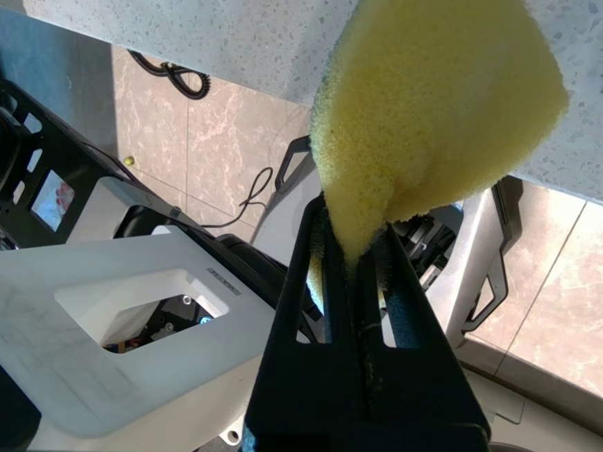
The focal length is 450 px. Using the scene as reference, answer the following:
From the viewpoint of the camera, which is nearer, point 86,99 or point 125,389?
point 125,389

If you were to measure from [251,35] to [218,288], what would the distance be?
0.222 metres

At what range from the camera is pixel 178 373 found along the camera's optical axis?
0.283m

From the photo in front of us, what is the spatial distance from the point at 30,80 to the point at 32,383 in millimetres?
2308

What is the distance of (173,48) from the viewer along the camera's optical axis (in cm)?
35.4

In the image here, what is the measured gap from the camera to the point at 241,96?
4.972 feet

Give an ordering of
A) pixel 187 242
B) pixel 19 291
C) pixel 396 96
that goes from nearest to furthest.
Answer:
pixel 396 96
pixel 19 291
pixel 187 242

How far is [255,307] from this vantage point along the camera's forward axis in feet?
1.386

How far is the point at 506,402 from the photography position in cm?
123.0

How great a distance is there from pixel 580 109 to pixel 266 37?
0.196 m

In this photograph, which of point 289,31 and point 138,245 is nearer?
point 289,31

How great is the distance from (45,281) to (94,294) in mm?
43

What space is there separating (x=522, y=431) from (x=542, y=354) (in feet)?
0.699

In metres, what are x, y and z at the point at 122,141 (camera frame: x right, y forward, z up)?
(-0.758, 1.900, 0.358)

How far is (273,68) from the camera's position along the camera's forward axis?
31.1 cm

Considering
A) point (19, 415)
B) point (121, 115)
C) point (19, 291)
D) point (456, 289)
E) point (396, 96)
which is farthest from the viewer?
point (121, 115)

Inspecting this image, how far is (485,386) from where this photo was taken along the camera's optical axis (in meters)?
1.262

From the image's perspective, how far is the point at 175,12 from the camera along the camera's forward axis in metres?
0.339

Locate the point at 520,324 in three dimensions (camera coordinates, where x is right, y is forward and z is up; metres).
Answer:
(0.604, 1.227, -0.272)

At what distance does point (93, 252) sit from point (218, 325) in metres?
0.112

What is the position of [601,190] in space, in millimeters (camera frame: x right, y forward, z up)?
(156, 231, 18)

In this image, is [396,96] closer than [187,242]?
Yes

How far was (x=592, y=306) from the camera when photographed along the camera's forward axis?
1115 mm
